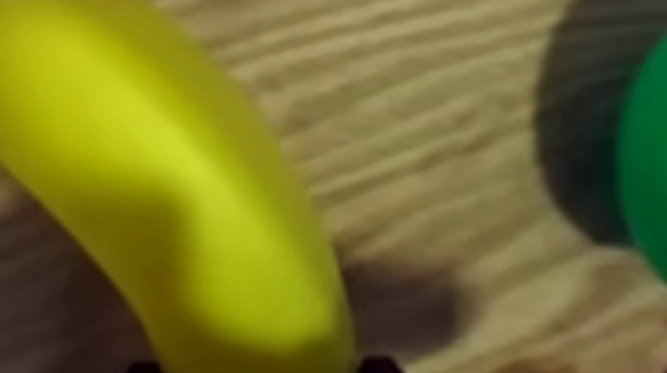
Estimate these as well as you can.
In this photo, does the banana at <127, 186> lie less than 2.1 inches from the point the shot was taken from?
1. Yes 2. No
2
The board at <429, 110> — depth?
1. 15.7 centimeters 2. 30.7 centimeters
1
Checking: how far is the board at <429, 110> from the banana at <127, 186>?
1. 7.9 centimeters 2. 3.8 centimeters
1
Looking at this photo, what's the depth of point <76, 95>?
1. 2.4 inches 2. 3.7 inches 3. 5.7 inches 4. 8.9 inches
2
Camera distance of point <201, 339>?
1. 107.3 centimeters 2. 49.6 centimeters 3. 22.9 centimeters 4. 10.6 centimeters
4
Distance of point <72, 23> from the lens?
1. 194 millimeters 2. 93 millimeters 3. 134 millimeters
2
